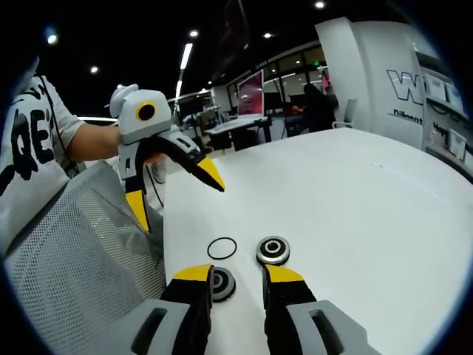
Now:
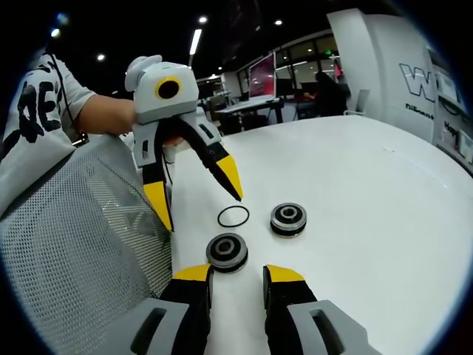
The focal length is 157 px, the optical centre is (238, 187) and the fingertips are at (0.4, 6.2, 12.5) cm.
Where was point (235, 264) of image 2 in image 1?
[225, 296]
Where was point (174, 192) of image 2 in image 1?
[166, 215]
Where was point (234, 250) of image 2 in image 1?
[223, 283]
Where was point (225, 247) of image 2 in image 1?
[215, 280]
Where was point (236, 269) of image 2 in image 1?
[226, 299]
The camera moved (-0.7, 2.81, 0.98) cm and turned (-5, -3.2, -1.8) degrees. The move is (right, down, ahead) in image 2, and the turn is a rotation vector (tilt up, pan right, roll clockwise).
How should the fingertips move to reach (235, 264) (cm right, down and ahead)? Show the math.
In image 1: (225, 296)
Lens distortion: too large to triangulate
Estimated depth ~ 13.2 cm
Right of the camera ~ -0.3 cm
Down from the camera ~ 7.1 cm
From the fingertips = (right, down, depth) - fingertips = (-0.3, 7.1, 13.2) - (0.4, 6.2, 12.5) = (-0.7, 0.9, 0.7) cm
If I closed now, would that point be between the fingertips? maybe
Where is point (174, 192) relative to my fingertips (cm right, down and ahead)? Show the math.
In image 1: (166, 215)
Lens distortion: too large to triangulate
Estimated depth ~ 30.0 cm
Right of the camera ~ -13.2 cm
Down from the camera ~ 1.0 cm
From the fingertips = (right, down, depth) - fingertips = (-13.2, 1.0, 30.0) - (0.4, 6.2, 12.5) = (-13.6, -5.2, 17.5) cm
If I closed now, would that point be between the fingertips? no
